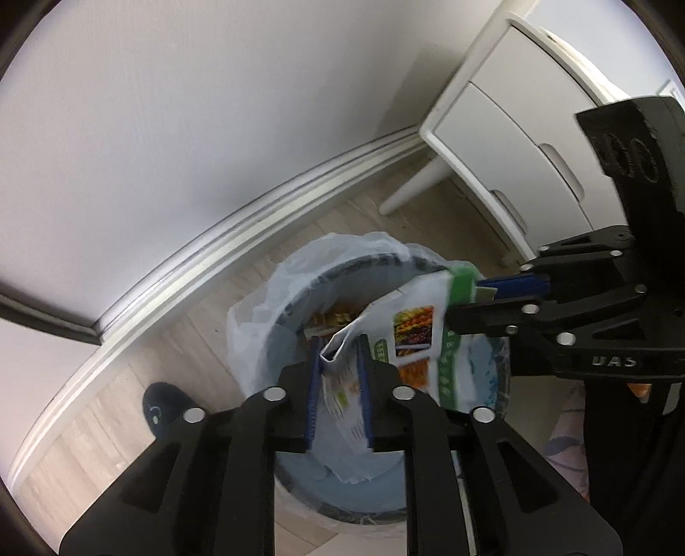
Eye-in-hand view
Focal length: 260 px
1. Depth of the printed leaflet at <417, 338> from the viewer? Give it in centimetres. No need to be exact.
14 cm.
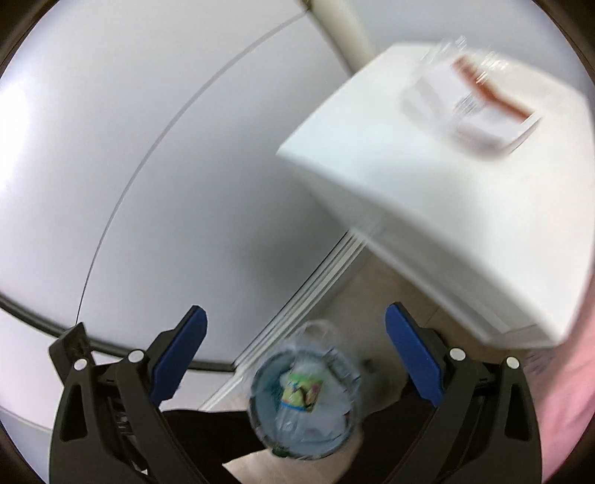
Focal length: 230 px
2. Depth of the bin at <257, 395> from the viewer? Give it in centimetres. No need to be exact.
45 cm.
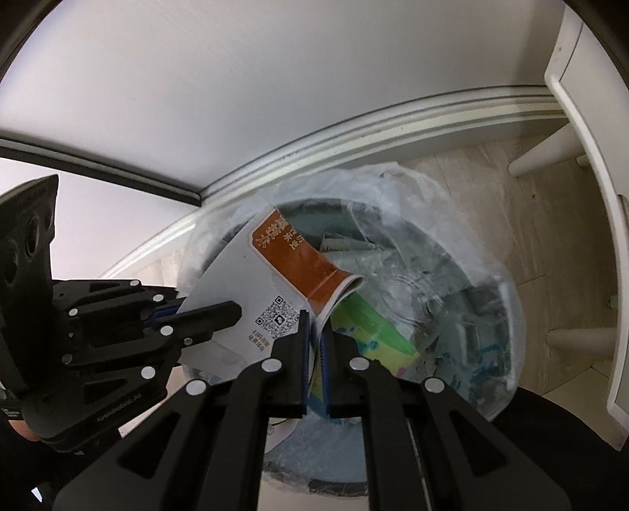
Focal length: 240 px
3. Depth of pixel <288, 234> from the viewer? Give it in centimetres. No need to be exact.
14 cm.
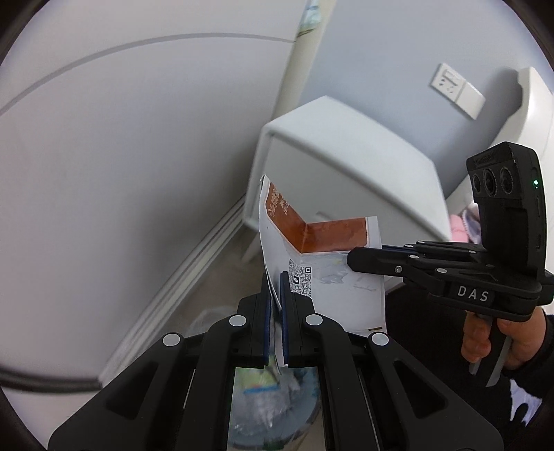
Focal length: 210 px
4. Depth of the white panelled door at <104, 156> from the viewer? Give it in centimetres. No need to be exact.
16 cm.
